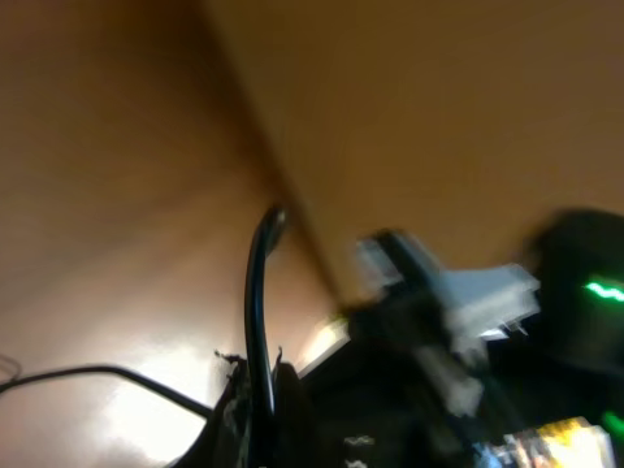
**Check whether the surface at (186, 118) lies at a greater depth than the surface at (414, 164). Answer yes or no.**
no

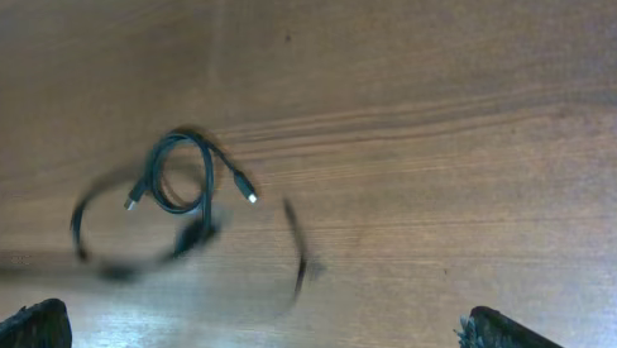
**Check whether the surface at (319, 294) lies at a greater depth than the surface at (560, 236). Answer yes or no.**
yes

